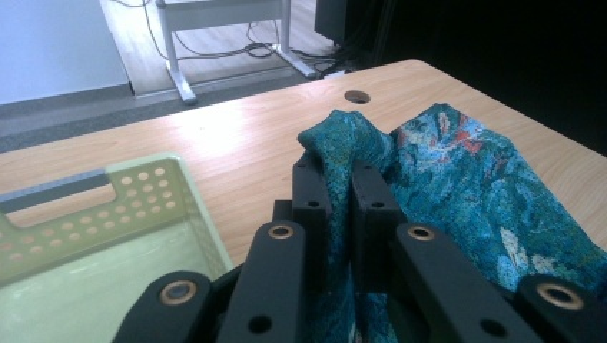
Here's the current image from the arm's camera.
How much more distant from the viewpoint is the pale green perforated basket at pixel (85,215) than the cloth at pixel (342,153)?
[A] 10.3 centimetres
[B] 18.4 centimetres
[C] 5.8 centimetres
Answer: B
So how far away from us is the spot at pixel (25,113) in this picture?
[A] 145.8 centimetres
[B] 317.4 centimetres
Answer: A
Is the spot at pixel (118,303) more than 60 centimetres from where the picture was taken?
[A] No
[B] Yes
Answer: A
Which is farther from the spot the photo was taken from, the spot at pixel (214,155) or the spot at pixel (314,66)?
[A] the spot at pixel (214,155)
[B] the spot at pixel (314,66)
Answer: B
Is the spot at pixel (193,33) or the spot at pixel (36,25) the nearer one?
[A] the spot at pixel (193,33)
[B] the spot at pixel (36,25)
Answer: B
If you stretched a string from the pale green perforated basket at pixel (85,215) straight to the cloth at pixel (342,153), how long would it be?
[A] 97.9 centimetres
[B] 180.4 centimetres
[C] 28.8 centimetres
[D] 53.1 centimetres
Answer: C
At what distance from the camera does the spot at pixel (375,77) appear?
[A] 37.2 centimetres
[B] 21.7 centimetres
[C] 63.7 centimetres
[D] 109.0 centimetres
Answer: C
